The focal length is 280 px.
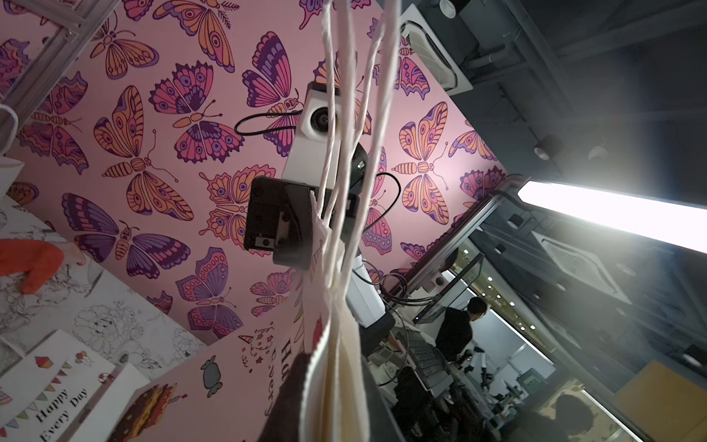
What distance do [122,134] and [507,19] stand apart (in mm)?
2198

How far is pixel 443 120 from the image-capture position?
0.76m

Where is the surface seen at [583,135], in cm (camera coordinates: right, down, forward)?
(164.3, -58.5, 213.6)

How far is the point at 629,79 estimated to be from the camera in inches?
72.83

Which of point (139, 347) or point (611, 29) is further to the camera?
point (611, 29)

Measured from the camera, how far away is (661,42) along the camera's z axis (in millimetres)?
1622

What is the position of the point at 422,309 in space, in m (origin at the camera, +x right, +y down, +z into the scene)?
(0.169, 0.208, 0.732)

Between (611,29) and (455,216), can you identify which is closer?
(455,216)

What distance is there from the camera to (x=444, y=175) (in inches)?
31.63

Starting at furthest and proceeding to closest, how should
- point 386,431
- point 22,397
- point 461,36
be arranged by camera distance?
point 461,36 > point 22,397 > point 386,431

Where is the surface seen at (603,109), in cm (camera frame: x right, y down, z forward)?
(161.1, -68.3, 192.7)

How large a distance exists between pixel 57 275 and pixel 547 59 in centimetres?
243.4

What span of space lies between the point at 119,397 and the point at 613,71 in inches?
108.29

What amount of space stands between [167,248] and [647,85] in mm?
2593

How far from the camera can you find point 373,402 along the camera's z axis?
0.254 feet

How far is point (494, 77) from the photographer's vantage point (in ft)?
7.77

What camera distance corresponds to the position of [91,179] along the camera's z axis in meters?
0.64

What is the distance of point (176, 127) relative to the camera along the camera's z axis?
2.122ft

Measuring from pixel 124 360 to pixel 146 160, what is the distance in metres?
0.42

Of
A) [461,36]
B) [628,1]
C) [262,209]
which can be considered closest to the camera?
[262,209]

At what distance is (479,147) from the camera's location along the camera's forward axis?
799 millimetres

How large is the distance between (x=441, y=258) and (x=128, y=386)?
772 mm

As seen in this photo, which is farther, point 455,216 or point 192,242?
point 455,216
